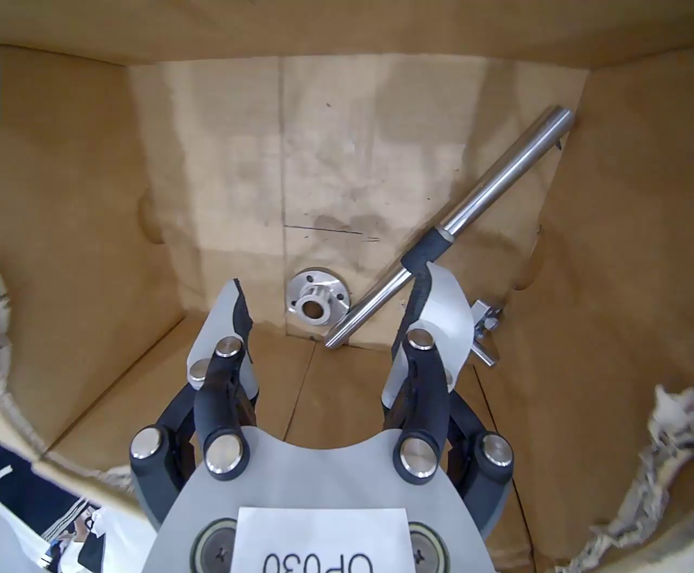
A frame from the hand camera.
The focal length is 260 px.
- depth reading for the point at (89,128) (metres): 0.166
- which nearer the point at (236,127) vs the point at (444,55): point at (444,55)
- the point at (383,120) depth (metres): 0.163
- the point at (64,56) ↔ the point at (134,113) distance (metres): 0.053
- farther object (the point at (566,151) | the point at (134,113)): point at (134,113)
